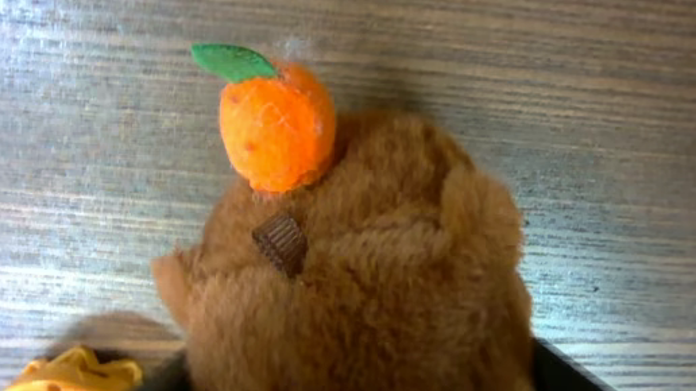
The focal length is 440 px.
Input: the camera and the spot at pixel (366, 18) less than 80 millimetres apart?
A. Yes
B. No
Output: B. No
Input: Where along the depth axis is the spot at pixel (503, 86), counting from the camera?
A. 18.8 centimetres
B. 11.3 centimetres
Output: B. 11.3 centimetres
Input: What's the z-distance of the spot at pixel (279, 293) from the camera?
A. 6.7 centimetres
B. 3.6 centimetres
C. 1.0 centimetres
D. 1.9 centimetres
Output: A. 6.7 centimetres
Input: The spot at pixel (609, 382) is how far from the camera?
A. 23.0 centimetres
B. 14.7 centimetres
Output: B. 14.7 centimetres
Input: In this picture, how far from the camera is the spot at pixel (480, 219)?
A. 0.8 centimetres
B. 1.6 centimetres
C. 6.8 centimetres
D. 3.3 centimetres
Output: C. 6.8 centimetres
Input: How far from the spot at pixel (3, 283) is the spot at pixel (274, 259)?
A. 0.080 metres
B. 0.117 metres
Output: B. 0.117 metres
